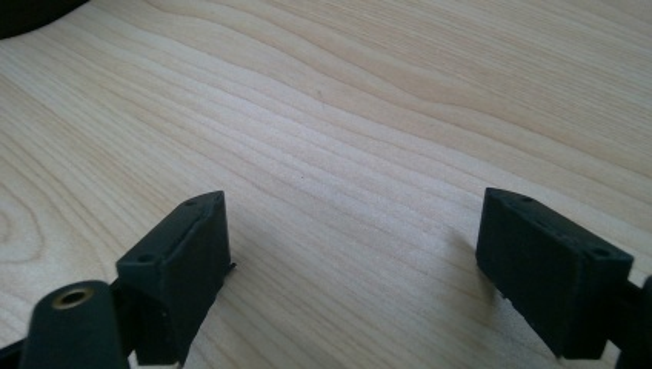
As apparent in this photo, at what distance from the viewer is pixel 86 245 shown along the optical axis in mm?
108

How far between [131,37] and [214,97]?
0.06 meters

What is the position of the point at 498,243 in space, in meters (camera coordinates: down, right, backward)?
(0.014, 0.042, -0.081)

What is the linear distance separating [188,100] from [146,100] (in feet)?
0.06

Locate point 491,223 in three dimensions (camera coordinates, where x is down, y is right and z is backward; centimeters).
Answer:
(1.0, 4.1, -8.3)

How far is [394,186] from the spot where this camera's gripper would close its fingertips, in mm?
17

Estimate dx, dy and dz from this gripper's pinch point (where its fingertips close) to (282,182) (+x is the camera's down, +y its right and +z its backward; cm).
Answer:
(-0.7, -2.4, -0.7)

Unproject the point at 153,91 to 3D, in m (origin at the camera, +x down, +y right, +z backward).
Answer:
(-0.039, -0.072, -0.139)

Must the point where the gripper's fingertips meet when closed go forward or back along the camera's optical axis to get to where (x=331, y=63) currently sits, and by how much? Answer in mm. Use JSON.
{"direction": "forward", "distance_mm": 35}

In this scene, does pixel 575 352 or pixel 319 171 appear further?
pixel 319 171

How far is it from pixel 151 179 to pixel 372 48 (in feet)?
0.35

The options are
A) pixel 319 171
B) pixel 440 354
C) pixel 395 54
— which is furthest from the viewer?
pixel 395 54

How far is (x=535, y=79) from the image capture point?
14.3 cm

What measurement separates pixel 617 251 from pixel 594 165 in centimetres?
8.2

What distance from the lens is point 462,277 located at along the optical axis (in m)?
0.10

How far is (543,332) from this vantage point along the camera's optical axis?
68mm

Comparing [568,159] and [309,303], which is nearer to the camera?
[309,303]

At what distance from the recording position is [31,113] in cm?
13.4

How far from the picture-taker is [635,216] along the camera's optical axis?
0.373 feet

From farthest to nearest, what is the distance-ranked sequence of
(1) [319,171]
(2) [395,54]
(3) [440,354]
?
(2) [395,54] > (1) [319,171] > (3) [440,354]

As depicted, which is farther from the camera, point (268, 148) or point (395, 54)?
point (395, 54)

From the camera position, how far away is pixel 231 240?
0.11 metres

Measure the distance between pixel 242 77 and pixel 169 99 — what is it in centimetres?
3.1

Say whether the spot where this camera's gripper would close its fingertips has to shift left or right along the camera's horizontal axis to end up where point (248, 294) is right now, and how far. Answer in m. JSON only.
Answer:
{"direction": "left", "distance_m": 0.032}

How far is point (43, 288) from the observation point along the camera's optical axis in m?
0.10

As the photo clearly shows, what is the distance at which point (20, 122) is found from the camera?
0.13 m

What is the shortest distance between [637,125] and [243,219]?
0.16 metres
